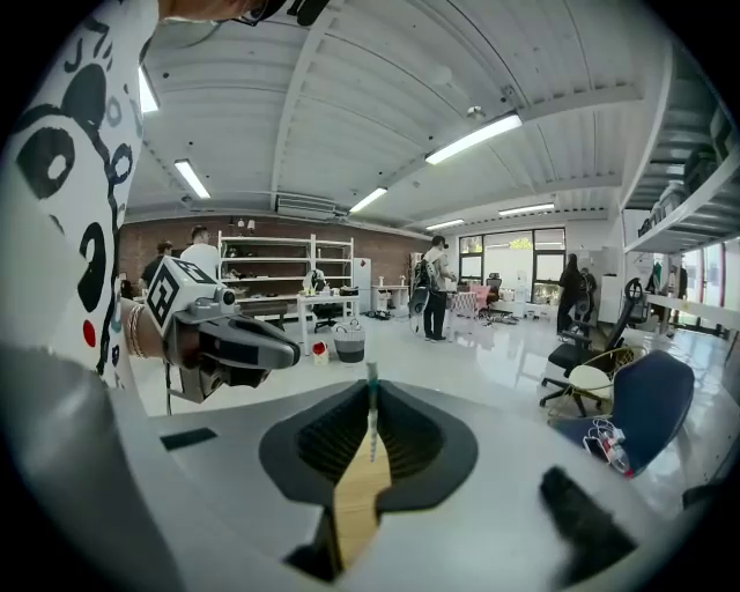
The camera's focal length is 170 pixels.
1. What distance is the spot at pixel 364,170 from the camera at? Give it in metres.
That's 2.772m.
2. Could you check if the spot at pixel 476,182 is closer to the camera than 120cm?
No
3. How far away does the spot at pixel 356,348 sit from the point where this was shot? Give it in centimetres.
That's 218.3cm.
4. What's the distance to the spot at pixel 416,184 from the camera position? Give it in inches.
The spot at pixel 416,184 sits about 126.1in away.
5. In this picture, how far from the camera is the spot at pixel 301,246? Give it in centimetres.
The camera is 429.8cm from the spot at pixel 301,246.
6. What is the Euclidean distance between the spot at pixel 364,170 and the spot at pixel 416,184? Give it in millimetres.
The distance is about 1135mm.
